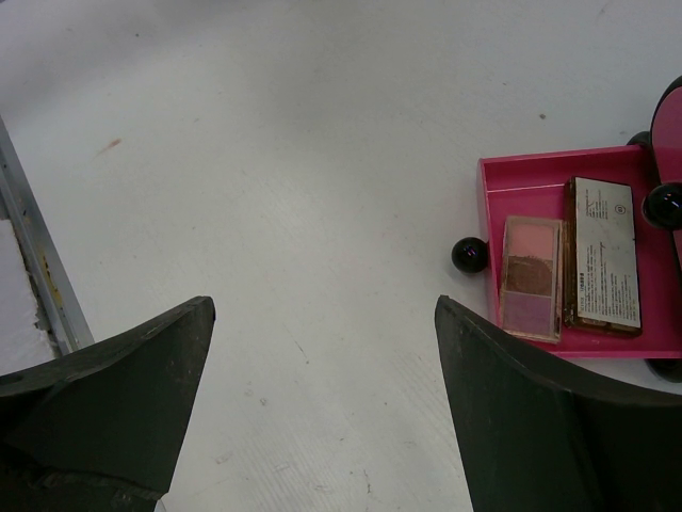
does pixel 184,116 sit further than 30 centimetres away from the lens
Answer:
yep
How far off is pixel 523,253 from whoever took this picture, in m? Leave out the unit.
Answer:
0.341
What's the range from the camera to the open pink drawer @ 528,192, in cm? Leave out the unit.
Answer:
37.0
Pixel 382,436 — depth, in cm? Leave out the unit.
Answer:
31.8
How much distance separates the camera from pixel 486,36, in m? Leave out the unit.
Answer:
0.464
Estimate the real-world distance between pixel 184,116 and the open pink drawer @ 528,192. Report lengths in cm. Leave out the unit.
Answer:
38.5
